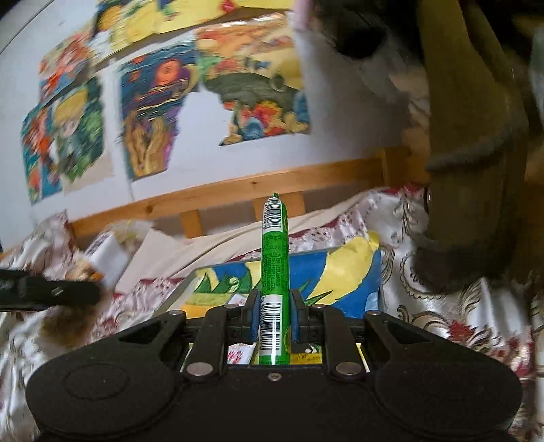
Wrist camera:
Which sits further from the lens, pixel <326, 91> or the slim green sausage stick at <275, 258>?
Pixel <326, 91>.

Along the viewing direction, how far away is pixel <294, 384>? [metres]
Around 0.052 metres.

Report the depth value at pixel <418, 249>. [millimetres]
Around 246 millimetres.

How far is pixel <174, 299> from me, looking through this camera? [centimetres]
Around 44.1 centimetres.

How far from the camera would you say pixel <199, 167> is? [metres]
Around 0.643 metres.

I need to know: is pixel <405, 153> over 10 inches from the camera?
Yes.

